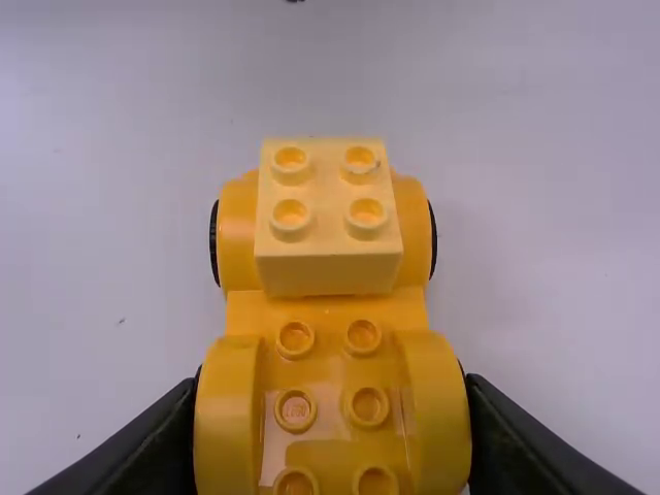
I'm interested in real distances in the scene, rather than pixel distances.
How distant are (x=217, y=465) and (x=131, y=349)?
5.5 cm

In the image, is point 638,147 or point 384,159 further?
point 638,147

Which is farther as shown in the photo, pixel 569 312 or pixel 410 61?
pixel 410 61

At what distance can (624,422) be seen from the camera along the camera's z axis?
109 mm

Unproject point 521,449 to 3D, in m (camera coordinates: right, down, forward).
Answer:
(0.031, 0.032, 0.065)

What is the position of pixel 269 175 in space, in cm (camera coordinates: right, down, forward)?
(-1.4, -1.8, 9.5)

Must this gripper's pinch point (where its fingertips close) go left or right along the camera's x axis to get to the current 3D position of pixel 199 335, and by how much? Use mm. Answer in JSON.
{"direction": "left", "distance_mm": 39}

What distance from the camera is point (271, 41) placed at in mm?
193

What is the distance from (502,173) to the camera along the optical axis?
154 mm

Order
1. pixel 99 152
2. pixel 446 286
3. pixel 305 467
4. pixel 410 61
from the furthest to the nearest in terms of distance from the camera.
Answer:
pixel 410 61 → pixel 99 152 → pixel 446 286 → pixel 305 467

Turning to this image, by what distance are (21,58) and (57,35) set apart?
0.067 feet

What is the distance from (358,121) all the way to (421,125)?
0.085ft

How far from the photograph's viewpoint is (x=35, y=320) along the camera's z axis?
4.70 inches

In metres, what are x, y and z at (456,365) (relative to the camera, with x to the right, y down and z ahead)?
(0.027, 0.024, 0.086)

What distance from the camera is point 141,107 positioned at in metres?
0.167

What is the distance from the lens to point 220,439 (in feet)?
0.253

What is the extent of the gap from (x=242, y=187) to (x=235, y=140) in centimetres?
5.9

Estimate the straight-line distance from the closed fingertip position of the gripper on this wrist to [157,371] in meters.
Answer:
0.053

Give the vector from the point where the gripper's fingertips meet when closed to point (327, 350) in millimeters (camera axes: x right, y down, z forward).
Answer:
(-2, -12, 0)

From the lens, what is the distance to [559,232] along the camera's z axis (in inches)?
5.55

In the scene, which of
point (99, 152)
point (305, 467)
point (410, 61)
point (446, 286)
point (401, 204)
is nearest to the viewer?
point (305, 467)

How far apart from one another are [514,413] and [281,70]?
0.542ft

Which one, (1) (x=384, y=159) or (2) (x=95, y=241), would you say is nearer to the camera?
(1) (x=384, y=159)

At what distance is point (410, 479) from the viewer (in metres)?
0.081

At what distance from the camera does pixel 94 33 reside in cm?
19.3

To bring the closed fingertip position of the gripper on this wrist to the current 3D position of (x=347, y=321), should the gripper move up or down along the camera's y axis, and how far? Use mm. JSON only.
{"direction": "up", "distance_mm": 18}

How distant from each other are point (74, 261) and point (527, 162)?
0.167 m
